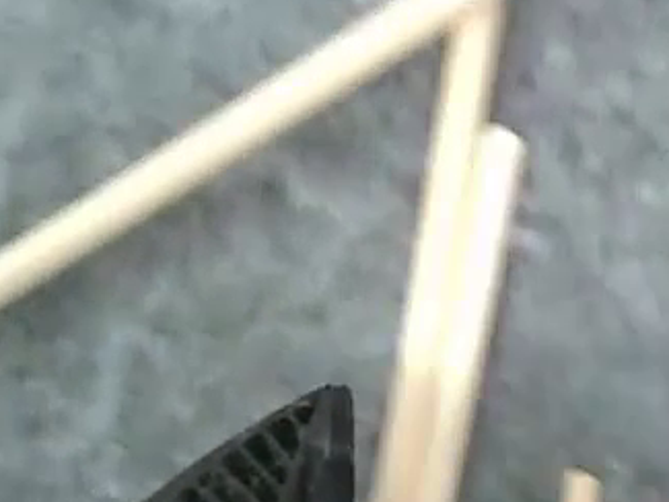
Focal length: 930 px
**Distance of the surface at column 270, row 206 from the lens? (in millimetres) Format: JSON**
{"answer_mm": 134}

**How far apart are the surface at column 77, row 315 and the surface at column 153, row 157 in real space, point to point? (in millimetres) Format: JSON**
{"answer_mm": 26}

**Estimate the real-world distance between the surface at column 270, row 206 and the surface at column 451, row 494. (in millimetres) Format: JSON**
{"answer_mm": 49}

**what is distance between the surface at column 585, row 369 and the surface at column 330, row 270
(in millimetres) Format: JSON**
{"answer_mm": 39}

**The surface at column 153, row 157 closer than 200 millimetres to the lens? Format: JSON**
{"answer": true}

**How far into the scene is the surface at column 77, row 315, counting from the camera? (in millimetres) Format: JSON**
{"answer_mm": 138}

